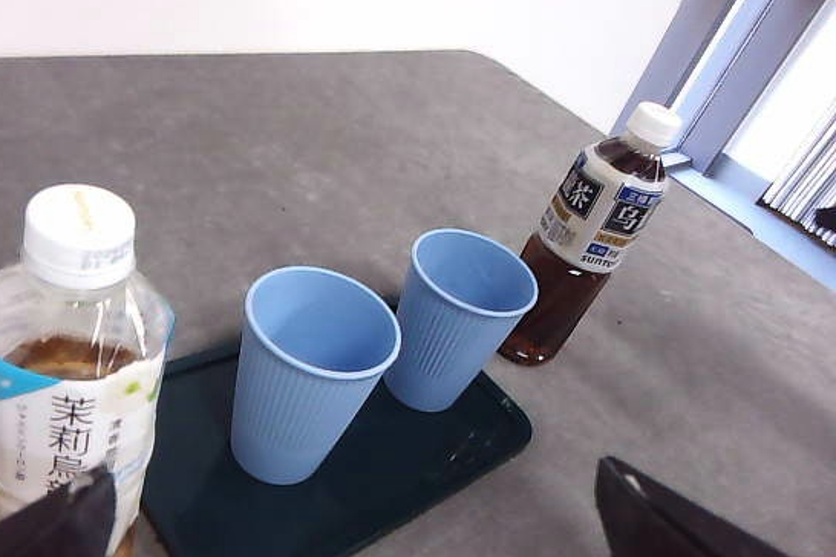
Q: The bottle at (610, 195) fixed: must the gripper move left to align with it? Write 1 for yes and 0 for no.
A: 0
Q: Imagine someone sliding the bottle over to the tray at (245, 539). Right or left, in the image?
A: left
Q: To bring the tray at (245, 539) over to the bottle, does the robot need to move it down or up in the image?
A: up
